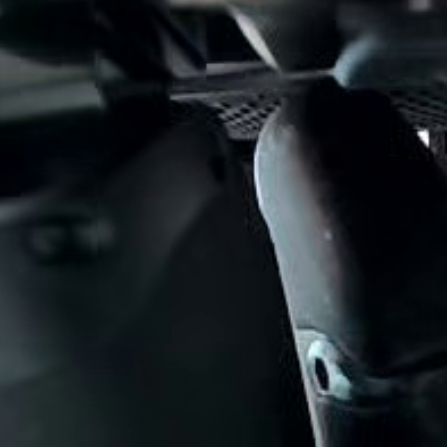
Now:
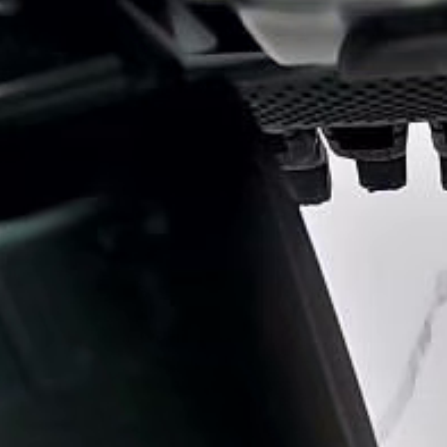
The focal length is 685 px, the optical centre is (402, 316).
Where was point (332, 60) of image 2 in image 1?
on the gripper
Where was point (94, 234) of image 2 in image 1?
on the gripper
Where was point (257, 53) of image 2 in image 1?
on the gripper
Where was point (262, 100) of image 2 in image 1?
on the gripper
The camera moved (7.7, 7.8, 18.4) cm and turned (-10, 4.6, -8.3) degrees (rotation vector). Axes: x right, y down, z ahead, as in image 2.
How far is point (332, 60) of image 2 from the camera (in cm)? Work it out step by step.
In image 1: it moves with the camera, so can't triangulate
Estimated depth ~ 6.2 cm
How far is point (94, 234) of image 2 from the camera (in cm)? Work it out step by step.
In image 1: it moves with the camera, so can't triangulate
Estimated depth ~ 4.8 cm
